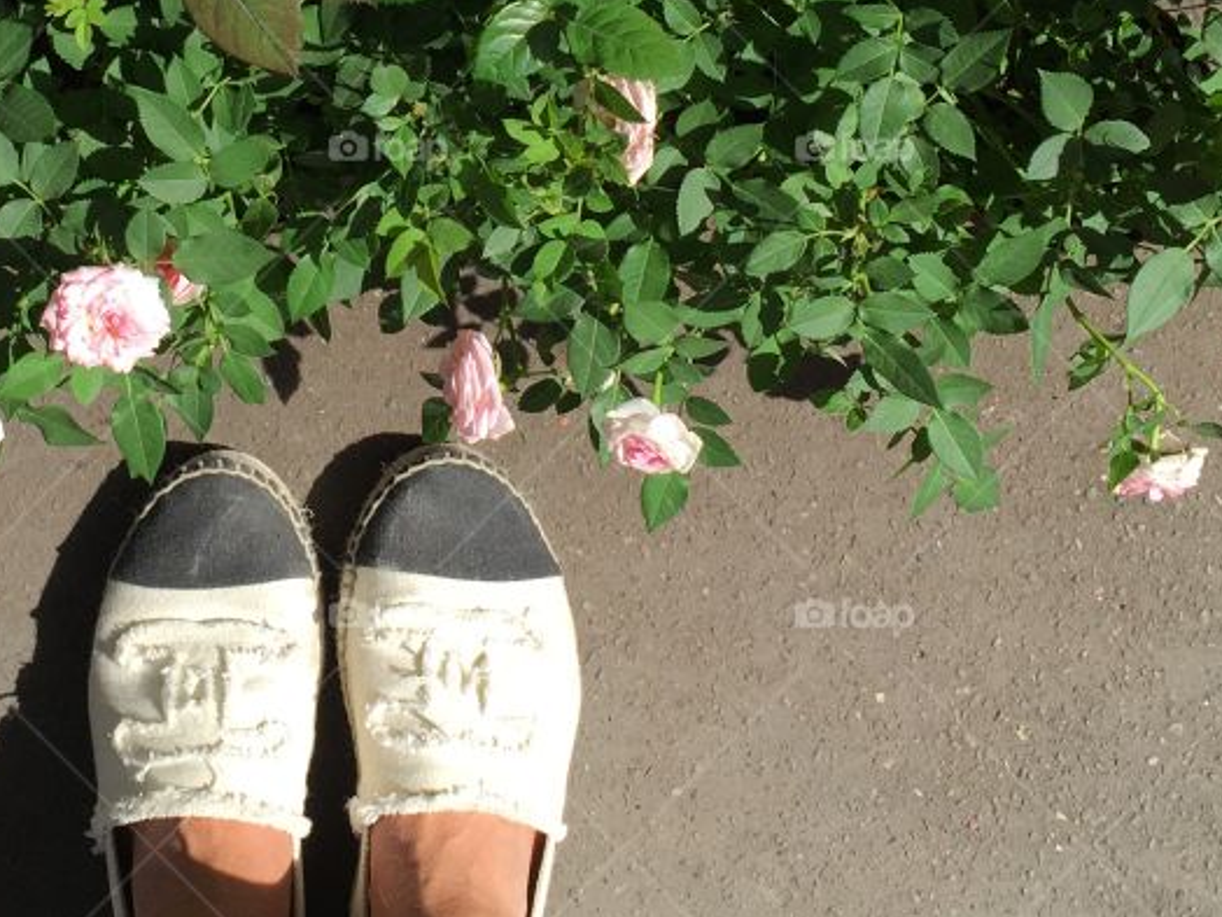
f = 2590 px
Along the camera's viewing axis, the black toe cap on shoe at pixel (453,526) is 1.170 meters out.
